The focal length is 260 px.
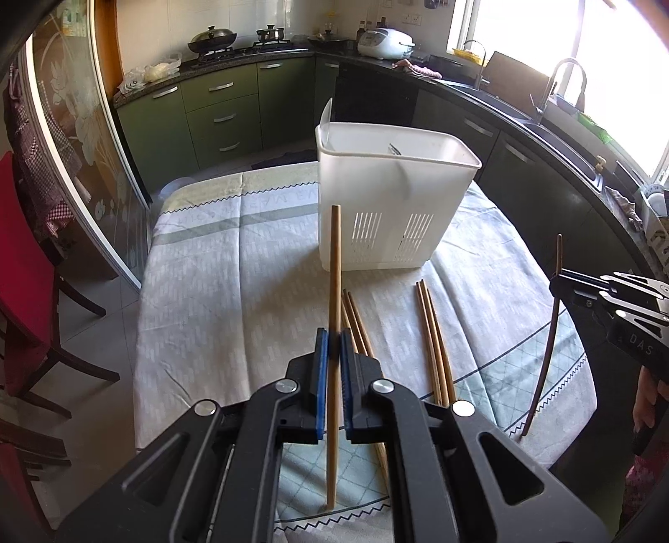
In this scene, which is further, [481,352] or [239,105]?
[239,105]

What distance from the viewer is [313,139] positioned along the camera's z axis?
1784mm

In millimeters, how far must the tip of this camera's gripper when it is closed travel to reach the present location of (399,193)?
141

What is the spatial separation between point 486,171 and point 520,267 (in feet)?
2.10

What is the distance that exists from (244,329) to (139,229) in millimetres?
1291

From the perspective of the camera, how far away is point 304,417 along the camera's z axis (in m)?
0.07

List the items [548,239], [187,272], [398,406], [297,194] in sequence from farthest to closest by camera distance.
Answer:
1. [548,239]
2. [297,194]
3. [187,272]
4. [398,406]

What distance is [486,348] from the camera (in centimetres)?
25.4

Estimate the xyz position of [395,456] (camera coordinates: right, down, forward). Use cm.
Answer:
(1.8, 5.0, 5.6)

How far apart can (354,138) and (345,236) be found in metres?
0.10

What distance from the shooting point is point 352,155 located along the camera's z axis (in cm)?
17.3

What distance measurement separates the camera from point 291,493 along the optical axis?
164 mm

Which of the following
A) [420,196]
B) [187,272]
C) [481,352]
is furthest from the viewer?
[187,272]

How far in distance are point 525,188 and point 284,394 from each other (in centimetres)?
94.9

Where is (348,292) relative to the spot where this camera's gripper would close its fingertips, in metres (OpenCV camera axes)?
(0.019, -0.014, 0.156)

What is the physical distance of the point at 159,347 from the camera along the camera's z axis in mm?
234

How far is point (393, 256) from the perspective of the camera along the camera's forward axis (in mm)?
288

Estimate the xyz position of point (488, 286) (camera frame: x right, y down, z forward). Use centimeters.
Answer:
(21.4, 1.8, 30.7)

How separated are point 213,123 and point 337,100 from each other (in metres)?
0.78

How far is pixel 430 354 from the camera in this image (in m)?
0.25

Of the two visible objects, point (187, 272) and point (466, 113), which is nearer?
point (187, 272)

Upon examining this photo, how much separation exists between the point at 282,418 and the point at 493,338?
28.8cm

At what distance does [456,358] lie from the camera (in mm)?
249

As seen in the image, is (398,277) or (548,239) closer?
(398,277)

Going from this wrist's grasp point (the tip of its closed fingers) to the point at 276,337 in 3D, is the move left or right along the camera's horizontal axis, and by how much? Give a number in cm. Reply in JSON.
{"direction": "left", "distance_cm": 5.7}

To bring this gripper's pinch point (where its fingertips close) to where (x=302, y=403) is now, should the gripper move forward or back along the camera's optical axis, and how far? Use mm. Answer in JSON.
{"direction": "back", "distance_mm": 54}

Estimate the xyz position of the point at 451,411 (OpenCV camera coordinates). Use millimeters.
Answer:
(37, 43, 66)
